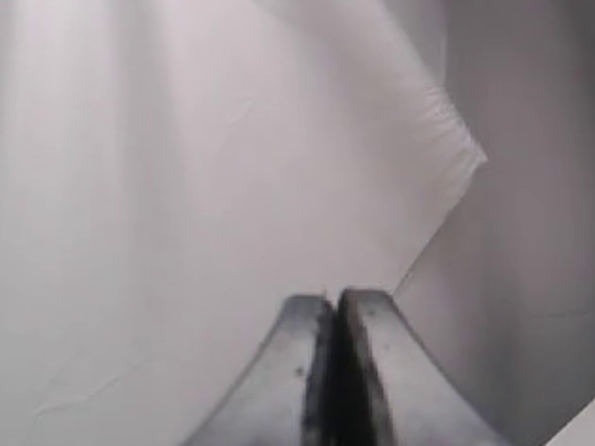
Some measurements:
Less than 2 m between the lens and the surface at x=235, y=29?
Yes

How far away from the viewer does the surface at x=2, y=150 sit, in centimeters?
It's about 82.3 cm away.

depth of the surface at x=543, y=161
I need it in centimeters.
Somewhere near 93.8 cm.

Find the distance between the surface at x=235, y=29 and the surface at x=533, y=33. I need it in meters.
I'd say 0.309 m.

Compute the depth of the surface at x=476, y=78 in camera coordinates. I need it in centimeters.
Estimated at 92.5 cm.

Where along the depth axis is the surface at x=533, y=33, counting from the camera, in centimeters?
Roughly 94.0 cm.

